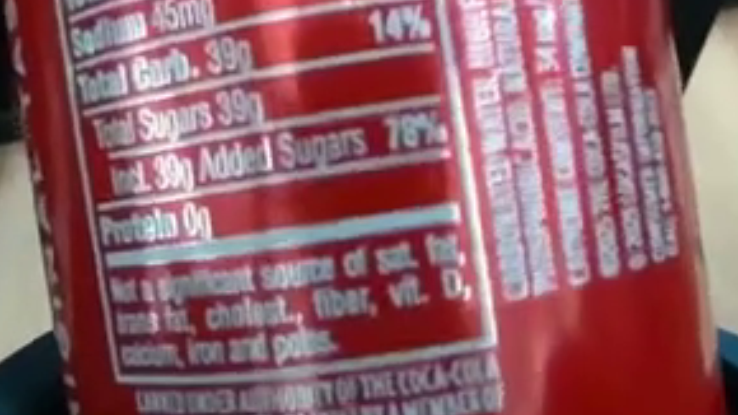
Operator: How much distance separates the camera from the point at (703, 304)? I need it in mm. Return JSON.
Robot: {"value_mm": 76}
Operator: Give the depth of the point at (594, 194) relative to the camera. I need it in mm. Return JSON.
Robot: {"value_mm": 67}
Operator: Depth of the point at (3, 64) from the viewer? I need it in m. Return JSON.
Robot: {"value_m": 0.084}
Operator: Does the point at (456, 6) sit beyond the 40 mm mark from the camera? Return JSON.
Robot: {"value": true}
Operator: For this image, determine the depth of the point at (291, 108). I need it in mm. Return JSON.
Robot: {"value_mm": 62}
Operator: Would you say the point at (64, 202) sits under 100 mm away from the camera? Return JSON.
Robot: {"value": true}
